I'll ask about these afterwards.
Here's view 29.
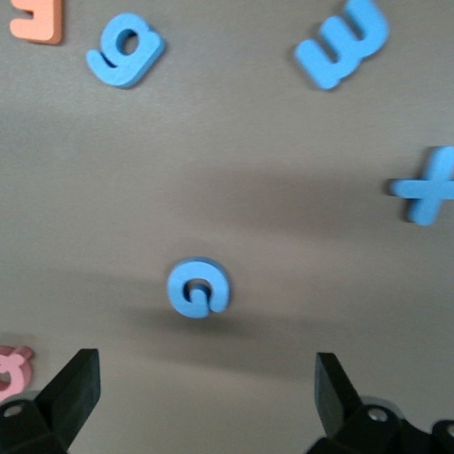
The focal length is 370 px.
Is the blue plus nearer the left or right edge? right
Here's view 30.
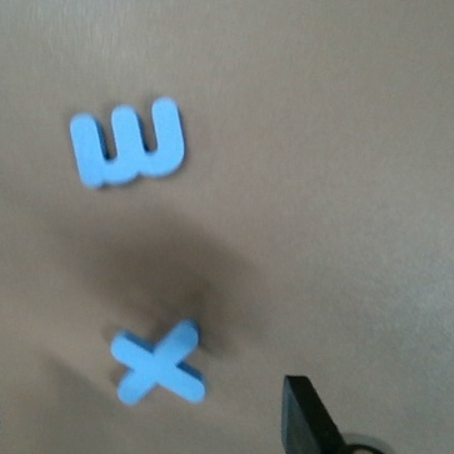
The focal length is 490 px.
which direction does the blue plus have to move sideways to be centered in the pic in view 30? right
